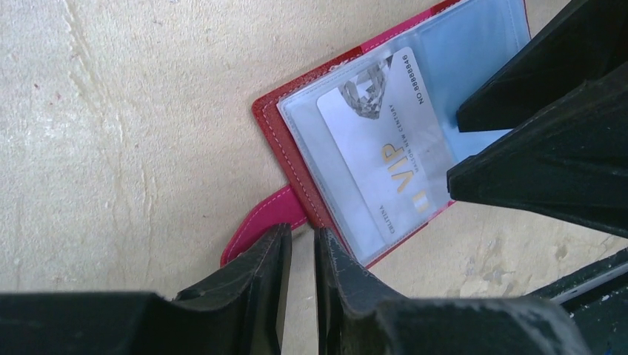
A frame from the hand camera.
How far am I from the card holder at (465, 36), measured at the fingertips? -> 12.6 cm
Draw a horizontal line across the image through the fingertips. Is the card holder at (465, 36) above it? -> yes
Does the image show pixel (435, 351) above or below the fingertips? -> below
